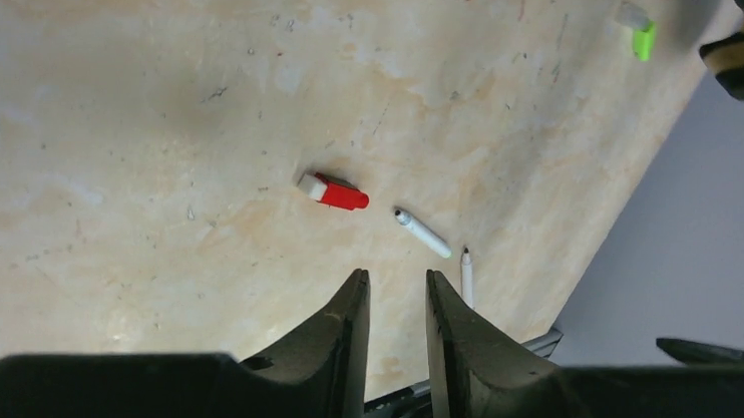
Q1. What forward advance puts the fingertips level with the white pen at pixel <410, 223>?
A1. 93 mm ahead.

Q2. How far must I translate sideways so my jaws align with the white pen at pixel <410, 223>?
A2. 10 mm to the right, approximately.

